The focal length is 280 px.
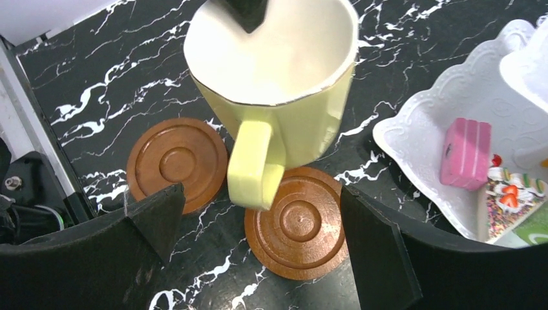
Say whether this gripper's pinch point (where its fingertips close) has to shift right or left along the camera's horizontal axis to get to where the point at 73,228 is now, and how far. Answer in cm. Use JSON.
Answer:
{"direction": "left", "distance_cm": 5.6}

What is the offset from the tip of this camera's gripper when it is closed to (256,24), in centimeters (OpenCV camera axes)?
(-0.3, -9.5, 1.3)

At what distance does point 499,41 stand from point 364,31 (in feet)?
0.505

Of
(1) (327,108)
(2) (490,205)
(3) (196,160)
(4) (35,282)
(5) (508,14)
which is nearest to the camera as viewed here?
(4) (35,282)

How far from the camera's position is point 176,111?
33.1 cm

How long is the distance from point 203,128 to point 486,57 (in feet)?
1.109

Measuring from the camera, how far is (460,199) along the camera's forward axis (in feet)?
0.923

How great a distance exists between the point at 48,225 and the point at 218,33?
253mm

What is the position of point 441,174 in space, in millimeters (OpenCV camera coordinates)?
(171, 17, 284)

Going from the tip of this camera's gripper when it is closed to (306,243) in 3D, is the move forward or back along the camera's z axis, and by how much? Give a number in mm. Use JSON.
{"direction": "forward", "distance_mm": 121}

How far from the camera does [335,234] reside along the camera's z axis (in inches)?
10.69

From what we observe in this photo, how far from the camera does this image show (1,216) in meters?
0.206

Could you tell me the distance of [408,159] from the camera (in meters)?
0.293

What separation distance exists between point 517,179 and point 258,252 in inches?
9.55

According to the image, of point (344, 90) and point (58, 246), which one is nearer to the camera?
point (58, 246)

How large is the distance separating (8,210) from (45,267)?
0.223m

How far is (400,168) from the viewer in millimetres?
300

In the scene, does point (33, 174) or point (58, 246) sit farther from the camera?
point (33, 174)

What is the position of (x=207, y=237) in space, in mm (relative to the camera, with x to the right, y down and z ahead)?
(-68, 81, 284)

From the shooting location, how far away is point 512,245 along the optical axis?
10.52 inches

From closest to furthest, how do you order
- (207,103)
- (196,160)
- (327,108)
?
1. (327,108)
2. (196,160)
3. (207,103)

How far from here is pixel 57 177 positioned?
31.1 cm

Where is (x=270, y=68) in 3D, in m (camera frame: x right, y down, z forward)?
(-0.003, -0.056, 0.177)

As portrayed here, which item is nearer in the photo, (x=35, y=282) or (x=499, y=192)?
(x=35, y=282)

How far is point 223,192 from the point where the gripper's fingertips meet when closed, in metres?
0.157

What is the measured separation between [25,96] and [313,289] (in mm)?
409

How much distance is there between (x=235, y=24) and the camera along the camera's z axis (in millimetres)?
159
